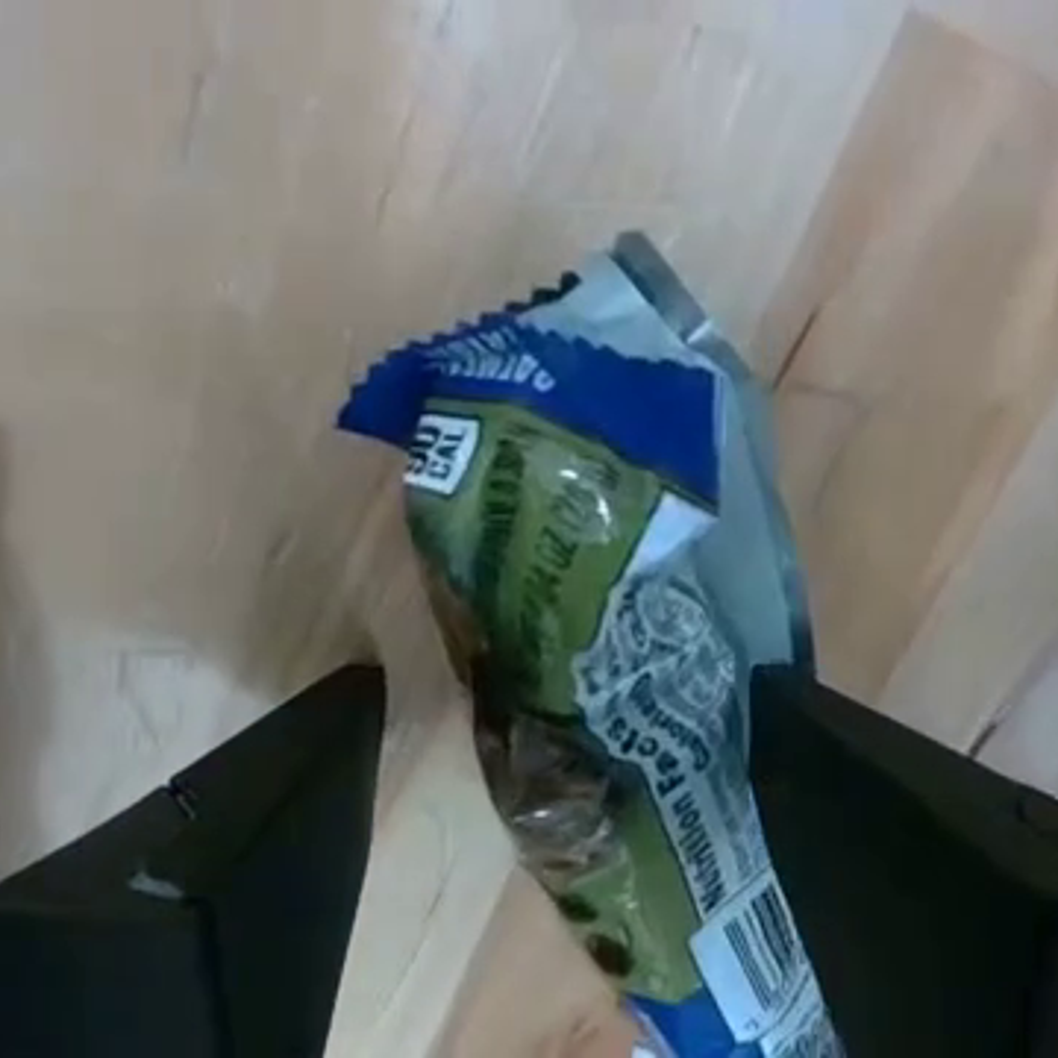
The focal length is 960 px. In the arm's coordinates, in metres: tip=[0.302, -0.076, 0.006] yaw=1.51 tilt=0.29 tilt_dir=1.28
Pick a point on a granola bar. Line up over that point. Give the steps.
Granola bar: pixel (592, 636)
Spot straight below the gripper: (563, 704)
Gap right in the image ≈ -0.006 m (measured parallel to the ground, though from here the point appears right of the landing spot)
Gap up in the image ≈ 0.022 m
Image right, in the arm's axes = (cos(yaw), sin(yaw)) = (cos(1.51), sin(1.51)) = (0.061, 0.998)
Image up, in the arm's axes = (-sin(yaw), cos(yaw)) = (-0.998, 0.061)
Move = gap right * image right + gap up * image up = -0.006 * (0.061, 0.998) + 0.022 * (-0.998, 0.061) = (-0.022, -0.005) m
Goal = tip + move = (0.302, -0.076) + (-0.022, -0.005) = (0.280, -0.081) m
Length of the move = sqrt((-0.022)^2 + (-0.005)^2) = 0.023 m
Lined up already (within 0.02 m)? 0.023 >= 0.02, so no
